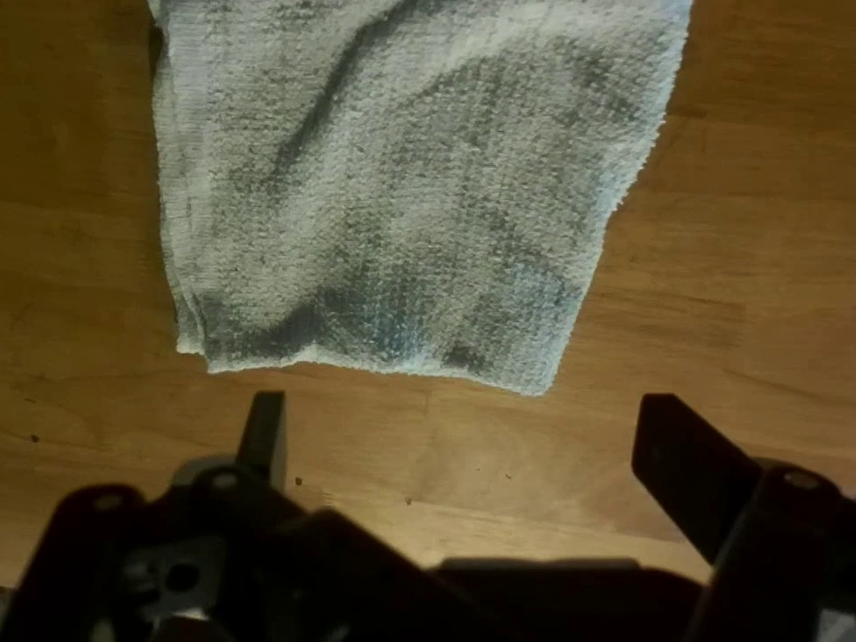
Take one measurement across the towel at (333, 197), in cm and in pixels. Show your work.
Physical size ≈ 18.9 cm
Edges: (160, 197), (621, 197)
Size in pixels = 621 - 160 = 461 px
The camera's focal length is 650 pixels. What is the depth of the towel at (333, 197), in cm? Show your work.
Depth = focal length · physical size / size in pixels = 650 · 18.9 / 461 = 26.6 cm
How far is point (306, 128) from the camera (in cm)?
25.9
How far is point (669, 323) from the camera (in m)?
0.31
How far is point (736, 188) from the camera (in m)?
0.27
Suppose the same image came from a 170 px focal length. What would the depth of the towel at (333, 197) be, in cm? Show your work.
Depth = focal length · physical size / size in pixels = 170 · 18.9 / 461 = 7.0 cm
